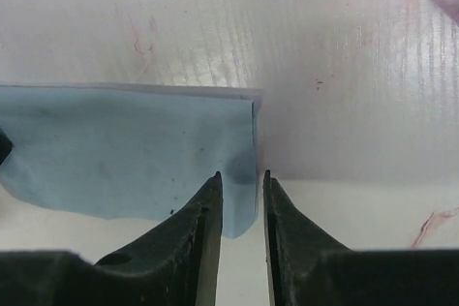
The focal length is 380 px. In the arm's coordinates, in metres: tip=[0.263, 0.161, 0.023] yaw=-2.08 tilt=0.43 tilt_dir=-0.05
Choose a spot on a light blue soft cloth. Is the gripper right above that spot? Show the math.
Light blue soft cloth: at (106, 153)
Where the gripper would land: (248, 173)
Error right in the image ~ -0.065 m
Error up in the image ~ 0.003 m
Image right, in the arm's axes = (cos(yaw), sin(yaw)) = (cos(-2.08), sin(-2.08)) = (-0.487, -0.873)
Image up, in the arm's axes = (-sin(yaw), cos(yaw)) = (0.873, -0.487)
Move = error right * image right + error up * image up = -0.065 * (-0.487, -0.873) + 0.003 * (0.873, -0.487) = (0.034, 0.055) m
Target = tip + move = (0.263, 0.161) + (0.034, 0.055) = (0.297, 0.216) m
Distance to move = sqrt(0.034**2 + 0.055**2) = 0.065 m
Lined up (within 0.02 m)? 0.065 >= 0.02, so no
